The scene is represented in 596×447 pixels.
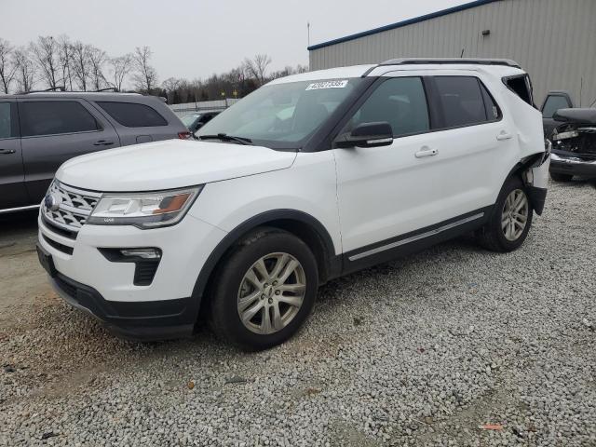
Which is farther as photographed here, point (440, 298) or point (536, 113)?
point (536, 113)

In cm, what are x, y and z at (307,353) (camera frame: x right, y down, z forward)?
(6, 84, 302)

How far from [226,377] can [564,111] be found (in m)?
8.00

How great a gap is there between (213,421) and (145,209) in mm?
1172

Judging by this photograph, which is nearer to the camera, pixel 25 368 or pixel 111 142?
pixel 25 368

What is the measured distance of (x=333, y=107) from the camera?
3.32 meters

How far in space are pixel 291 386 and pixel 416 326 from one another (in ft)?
3.63

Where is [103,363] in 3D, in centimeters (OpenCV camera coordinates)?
(-122, 88, 294)

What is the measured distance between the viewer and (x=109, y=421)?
2424 mm

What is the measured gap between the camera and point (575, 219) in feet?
19.8

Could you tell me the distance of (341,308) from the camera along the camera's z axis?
363cm

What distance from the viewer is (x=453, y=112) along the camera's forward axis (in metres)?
4.04

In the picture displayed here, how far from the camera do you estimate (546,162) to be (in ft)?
15.9

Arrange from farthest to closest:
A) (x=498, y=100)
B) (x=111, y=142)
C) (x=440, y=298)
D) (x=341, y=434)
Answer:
(x=111, y=142) → (x=498, y=100) → (x=440, y=298) → (x=341, y=434)

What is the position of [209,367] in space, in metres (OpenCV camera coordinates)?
(-0.54, 0.89, 2.89)

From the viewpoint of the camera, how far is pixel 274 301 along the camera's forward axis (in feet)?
9.73

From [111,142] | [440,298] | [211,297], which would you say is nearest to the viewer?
[211,297]

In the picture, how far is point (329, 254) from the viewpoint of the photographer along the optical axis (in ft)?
10.6

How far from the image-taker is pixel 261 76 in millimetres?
70500

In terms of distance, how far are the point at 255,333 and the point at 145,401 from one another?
731mm

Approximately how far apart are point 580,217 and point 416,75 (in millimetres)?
3753

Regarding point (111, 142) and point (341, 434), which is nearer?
point (341, 434)

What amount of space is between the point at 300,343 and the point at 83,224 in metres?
1.55
